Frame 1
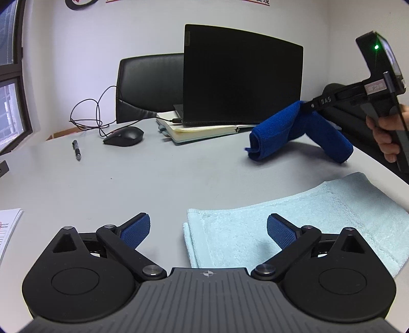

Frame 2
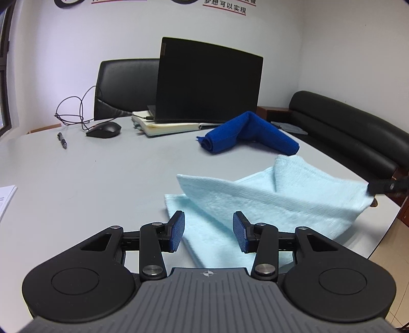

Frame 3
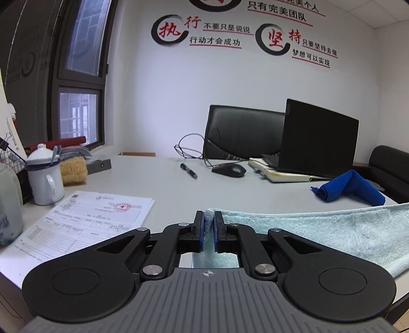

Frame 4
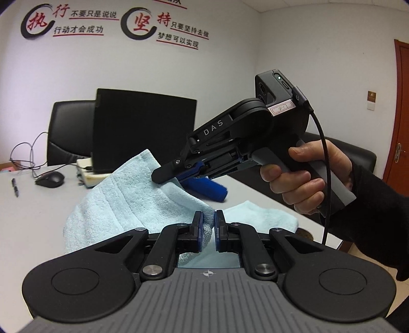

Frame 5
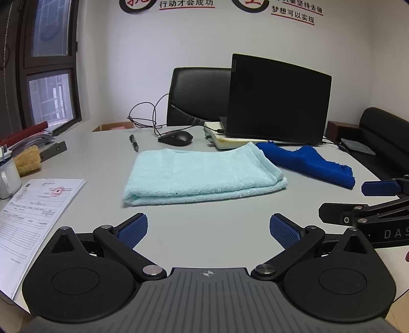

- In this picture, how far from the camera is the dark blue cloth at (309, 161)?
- 38 centimetres.
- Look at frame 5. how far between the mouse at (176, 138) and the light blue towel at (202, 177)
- 22 centimetres.
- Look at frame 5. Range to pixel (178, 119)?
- 94 centimetres.
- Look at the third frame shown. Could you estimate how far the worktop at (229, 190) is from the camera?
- 48 centimetres.
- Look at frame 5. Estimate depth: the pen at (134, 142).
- 53 centimetres.
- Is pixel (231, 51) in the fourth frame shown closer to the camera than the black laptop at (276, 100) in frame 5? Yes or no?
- No.
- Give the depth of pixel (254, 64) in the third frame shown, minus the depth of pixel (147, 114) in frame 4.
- 118 centimetres.
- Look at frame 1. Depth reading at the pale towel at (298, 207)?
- 20 centimetres.
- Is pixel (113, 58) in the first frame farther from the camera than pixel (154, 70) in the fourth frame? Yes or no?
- No.
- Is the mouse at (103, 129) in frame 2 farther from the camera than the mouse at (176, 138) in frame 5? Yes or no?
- No.
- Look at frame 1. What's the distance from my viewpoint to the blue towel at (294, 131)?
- 32 centimetres.
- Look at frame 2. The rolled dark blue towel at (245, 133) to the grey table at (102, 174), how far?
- 31 centimetres.
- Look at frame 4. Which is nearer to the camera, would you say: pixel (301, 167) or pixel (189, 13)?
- Pixel (301, 167).
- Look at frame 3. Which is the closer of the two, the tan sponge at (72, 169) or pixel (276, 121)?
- The tan sponge at (72, 169).
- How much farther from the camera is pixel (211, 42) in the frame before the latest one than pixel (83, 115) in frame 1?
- 52 centimetres.
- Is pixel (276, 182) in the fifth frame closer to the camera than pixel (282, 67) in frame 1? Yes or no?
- Yes.
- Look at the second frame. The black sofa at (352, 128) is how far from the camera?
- 149 centimetres.
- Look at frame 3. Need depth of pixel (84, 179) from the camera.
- 44 centimetres.
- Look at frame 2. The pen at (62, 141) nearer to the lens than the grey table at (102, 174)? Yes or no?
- No.
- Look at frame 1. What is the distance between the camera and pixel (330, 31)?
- 164 centimetres.
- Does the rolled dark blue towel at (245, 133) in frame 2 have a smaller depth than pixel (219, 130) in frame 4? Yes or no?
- No.
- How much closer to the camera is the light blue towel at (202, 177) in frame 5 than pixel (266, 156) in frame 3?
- 37 centimetres.
